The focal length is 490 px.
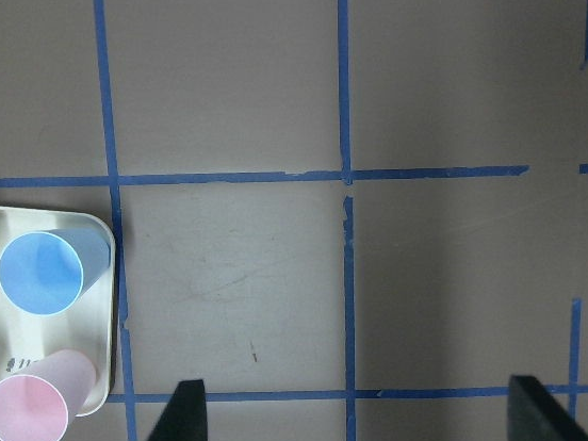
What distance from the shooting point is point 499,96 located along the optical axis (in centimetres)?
48.4

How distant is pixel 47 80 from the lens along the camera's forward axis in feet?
1.651

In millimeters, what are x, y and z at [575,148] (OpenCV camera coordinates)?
(286, -73, 488)

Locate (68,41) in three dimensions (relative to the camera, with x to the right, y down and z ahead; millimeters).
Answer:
(-223, -178, 496)

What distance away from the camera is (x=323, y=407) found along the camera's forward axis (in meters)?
0.543

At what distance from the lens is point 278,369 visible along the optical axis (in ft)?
1.767

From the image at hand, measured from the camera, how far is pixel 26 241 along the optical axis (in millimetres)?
452

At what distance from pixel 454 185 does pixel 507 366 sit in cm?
20.6

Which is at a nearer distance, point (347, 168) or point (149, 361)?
point (347, 168)

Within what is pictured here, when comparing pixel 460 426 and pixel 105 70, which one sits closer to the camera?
pixel 105 70

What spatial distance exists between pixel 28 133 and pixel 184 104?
163 millimetres

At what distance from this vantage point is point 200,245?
52.2cm

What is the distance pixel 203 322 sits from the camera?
53.4cm

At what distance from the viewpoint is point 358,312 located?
1.721 feet

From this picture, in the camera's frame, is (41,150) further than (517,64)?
Yes

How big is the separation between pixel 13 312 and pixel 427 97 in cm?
48.7

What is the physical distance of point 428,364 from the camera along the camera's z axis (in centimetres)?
53.0

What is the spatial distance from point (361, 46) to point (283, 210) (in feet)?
0.596

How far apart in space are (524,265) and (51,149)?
503 mm

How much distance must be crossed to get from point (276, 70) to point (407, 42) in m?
0.133

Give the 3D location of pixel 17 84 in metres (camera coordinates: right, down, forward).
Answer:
(-0.277, -0.137, 0.505)
